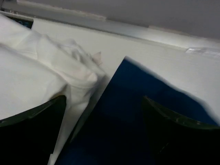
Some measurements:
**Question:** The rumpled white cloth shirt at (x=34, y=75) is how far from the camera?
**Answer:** 16.3 cm

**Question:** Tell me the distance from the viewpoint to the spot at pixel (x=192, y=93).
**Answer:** 17.1 cm

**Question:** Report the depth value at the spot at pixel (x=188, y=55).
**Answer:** 17.6 cm

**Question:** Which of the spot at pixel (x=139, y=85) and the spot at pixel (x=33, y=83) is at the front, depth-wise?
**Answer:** The spot at pixel (x=33, y=83)

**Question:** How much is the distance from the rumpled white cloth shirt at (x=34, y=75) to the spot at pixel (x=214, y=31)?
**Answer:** 23.1 cm

